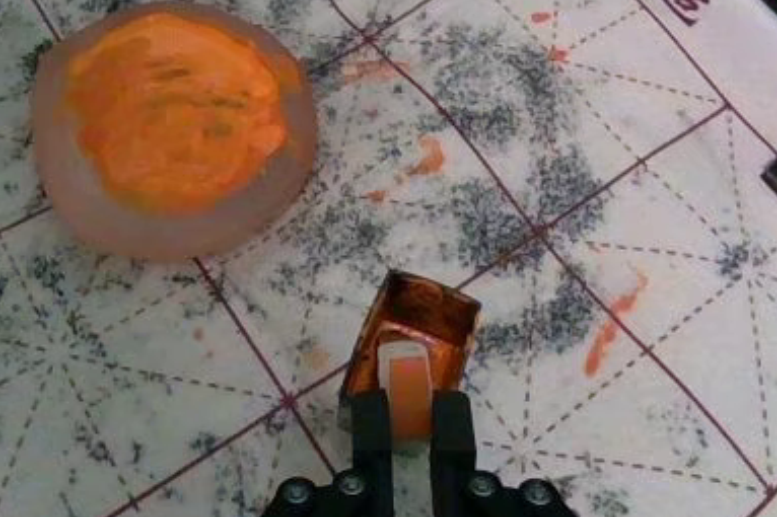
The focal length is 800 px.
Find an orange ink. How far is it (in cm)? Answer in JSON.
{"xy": [177, 102], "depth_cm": 27.1}
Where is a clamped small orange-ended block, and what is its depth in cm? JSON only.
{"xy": [402, 319], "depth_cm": 21.2}
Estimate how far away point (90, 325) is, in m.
0.243
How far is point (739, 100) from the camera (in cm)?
30.1
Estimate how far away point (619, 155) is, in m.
0.283
